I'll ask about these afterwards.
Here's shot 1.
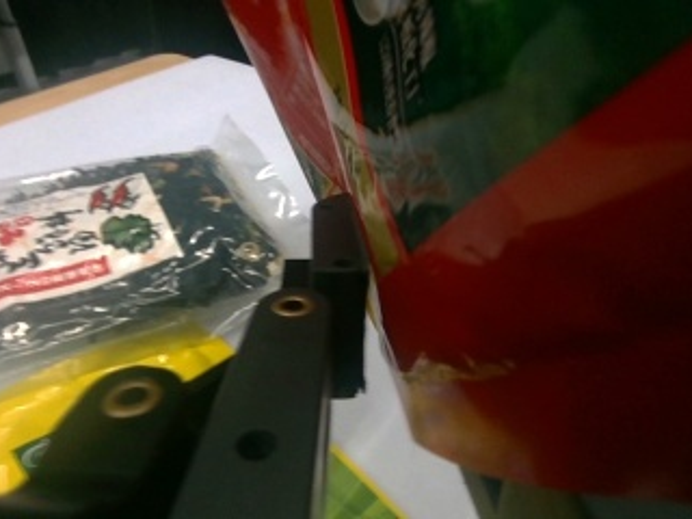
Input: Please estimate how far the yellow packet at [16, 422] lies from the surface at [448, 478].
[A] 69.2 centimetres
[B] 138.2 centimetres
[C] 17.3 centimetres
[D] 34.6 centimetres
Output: [C] 17.3 centimetres
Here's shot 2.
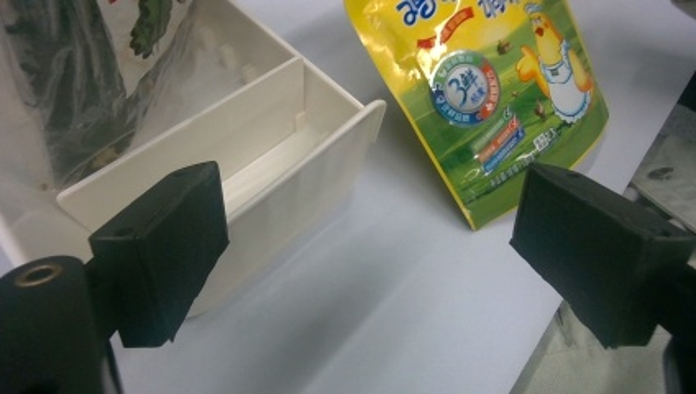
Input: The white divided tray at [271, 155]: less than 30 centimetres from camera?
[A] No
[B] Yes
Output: [B] Yes
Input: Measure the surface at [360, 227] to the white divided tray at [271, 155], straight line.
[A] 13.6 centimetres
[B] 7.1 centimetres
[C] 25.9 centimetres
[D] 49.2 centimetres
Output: [B] 7.1 centimetres
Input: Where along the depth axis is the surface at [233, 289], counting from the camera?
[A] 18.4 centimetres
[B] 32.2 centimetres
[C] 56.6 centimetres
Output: [A] 18.4 centimetres
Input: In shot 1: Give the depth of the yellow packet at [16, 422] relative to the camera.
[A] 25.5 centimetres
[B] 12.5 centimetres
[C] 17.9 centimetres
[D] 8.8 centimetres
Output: [C] 17.9 centimetres
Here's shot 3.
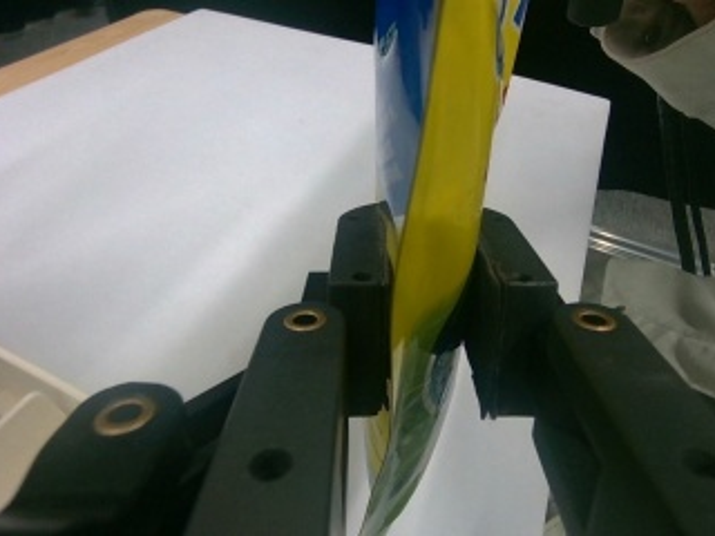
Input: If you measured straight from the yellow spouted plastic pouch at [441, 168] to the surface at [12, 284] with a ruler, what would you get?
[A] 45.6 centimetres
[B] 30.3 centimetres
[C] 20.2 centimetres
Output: [B] 30.3 centimetres
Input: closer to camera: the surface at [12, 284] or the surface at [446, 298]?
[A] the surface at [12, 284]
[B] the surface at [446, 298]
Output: [B] the surface at [446, 298]
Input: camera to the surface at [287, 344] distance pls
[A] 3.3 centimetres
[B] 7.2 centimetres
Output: [B] 7.2 centimetres
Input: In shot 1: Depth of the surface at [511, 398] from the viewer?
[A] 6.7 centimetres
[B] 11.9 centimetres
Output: [A] 6.7 centimetres
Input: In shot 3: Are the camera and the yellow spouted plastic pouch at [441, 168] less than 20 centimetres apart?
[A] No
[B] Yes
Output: [B] Yes
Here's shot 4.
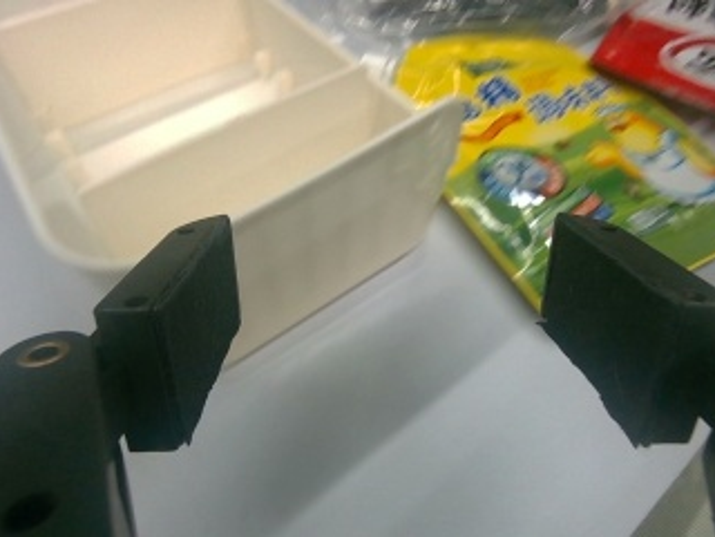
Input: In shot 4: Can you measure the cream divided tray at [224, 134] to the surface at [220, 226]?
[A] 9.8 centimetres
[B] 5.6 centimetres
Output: [A] 9.8 centimetres
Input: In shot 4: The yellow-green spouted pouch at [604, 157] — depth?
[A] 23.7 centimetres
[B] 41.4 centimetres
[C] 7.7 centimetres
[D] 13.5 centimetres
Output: [A] 23.7 centimetres
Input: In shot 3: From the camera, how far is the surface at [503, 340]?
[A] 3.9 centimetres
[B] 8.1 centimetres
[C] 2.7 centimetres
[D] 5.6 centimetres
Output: [B] 8.1 centimetres
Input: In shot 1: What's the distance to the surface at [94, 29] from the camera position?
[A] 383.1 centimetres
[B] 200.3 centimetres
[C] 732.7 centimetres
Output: [B] 200.3 centimetres
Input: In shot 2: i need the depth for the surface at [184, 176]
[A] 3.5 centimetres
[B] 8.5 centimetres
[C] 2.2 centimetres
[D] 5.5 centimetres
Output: [B] 8.5 centimetres
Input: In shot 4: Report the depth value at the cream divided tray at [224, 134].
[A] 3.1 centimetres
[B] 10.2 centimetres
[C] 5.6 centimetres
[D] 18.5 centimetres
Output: [D] 18.5 centimetres
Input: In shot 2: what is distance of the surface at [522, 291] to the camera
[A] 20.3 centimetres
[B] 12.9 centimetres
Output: [A] 20.3 centimetres
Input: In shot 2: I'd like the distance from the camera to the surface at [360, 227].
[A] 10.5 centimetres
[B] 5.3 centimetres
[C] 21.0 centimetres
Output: [C] 21.0 centimetres
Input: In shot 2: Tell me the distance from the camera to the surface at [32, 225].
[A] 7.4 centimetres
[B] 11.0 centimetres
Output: [B] 11.0 centimetres
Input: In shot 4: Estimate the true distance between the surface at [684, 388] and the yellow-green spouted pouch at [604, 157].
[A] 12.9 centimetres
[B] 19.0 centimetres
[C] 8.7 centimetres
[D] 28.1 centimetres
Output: [B] 19.0 centimetres
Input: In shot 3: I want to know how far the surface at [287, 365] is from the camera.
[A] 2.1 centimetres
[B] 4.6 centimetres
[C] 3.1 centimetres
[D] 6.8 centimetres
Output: [D] 6.8 centimetres
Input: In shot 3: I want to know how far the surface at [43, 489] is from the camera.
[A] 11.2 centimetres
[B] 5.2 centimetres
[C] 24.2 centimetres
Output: [B] 5.2 centimetres
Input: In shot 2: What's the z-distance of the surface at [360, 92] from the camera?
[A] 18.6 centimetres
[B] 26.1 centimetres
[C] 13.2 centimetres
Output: [B] 26.1 centimetres
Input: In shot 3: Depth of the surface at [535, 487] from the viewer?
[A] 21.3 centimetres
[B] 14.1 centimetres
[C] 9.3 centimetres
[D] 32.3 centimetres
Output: [A] 21.3 centimetres
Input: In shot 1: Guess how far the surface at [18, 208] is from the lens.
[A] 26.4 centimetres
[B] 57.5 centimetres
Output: [A] 26.4 centimetres
